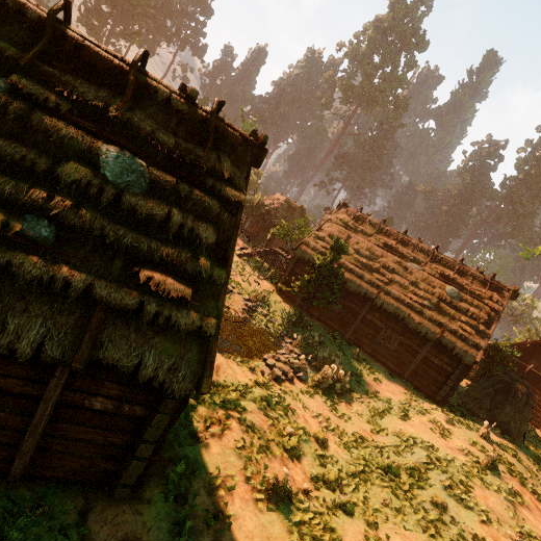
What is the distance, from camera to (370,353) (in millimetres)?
21769

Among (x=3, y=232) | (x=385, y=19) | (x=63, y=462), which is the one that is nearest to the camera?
(x=3, y=232)

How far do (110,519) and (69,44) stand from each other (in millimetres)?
9465

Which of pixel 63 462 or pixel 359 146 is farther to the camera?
pixel 359 146

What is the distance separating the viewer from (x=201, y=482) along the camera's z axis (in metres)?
7.97

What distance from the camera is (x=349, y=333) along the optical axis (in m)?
22.3

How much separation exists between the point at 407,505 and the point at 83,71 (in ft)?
46.1

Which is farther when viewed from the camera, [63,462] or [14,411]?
[63,462]

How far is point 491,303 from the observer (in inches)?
837

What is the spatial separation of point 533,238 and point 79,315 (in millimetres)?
86820

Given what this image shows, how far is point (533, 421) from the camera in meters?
28.0

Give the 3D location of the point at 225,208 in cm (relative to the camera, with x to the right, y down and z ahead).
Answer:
(-107, -144, 762)

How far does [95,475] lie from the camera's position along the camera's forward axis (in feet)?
21.6

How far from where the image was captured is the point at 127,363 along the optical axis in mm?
5407

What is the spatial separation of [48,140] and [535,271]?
97.2 metres

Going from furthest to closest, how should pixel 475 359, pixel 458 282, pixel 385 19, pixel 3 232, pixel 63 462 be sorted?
pixel 385 19 → pixel 458 282 → pixel 475 359 → pixel 63 462 → pixel 3 232

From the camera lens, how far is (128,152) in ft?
20.8

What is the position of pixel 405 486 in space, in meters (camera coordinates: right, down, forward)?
(4.15, 6.72, 10.90)

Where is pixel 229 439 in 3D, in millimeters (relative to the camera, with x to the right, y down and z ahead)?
(-1198, 4769, 9463)

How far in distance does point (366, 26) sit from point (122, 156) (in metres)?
81.1

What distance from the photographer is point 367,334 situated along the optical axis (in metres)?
21.9

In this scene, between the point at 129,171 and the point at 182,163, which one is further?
the point at 182,163

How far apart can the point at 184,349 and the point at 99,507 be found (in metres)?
3.69
